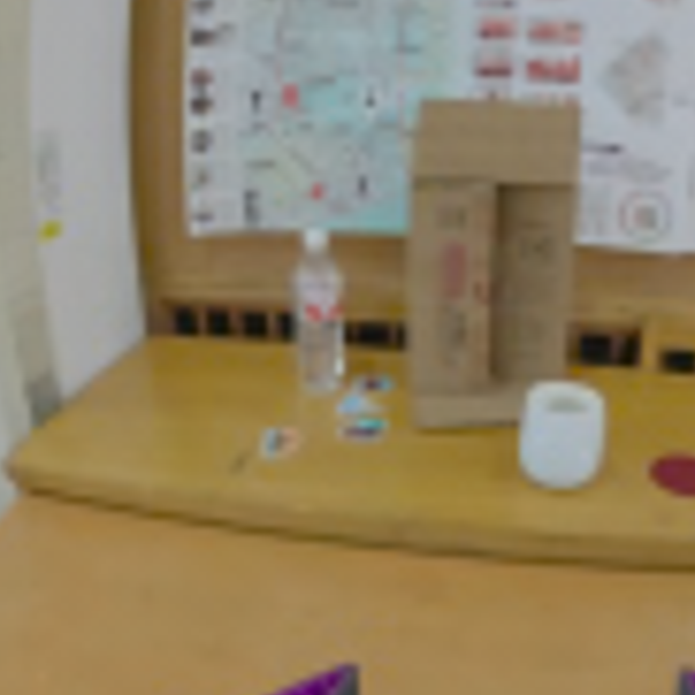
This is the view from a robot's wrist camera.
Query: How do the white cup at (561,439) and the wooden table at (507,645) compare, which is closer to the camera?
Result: wooden table
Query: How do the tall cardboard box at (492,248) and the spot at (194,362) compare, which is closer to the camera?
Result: tall cardboard box at (492,248)
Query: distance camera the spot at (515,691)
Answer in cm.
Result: 51
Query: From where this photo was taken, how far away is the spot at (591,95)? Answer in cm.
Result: 91
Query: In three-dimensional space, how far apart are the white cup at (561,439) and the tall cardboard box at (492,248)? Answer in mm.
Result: 325
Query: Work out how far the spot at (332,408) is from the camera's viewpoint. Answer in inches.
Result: 36
